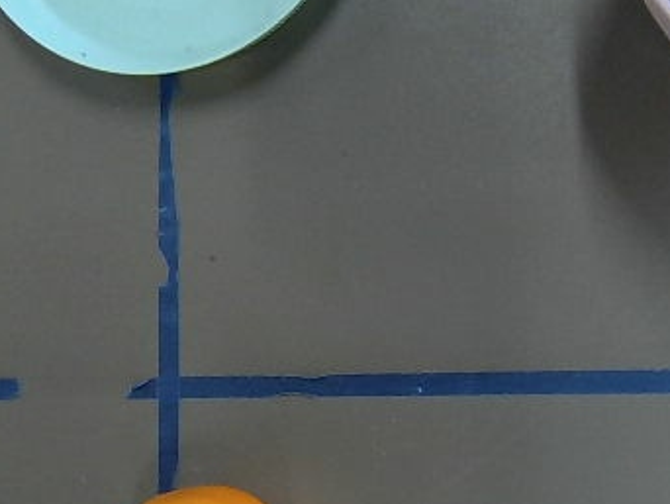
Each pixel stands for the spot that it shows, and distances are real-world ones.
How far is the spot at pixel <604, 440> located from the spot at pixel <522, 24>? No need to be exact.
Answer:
18 centimeters.
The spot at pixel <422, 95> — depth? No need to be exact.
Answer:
40 centimeters.
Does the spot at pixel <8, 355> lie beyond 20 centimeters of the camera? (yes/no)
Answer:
Yes.
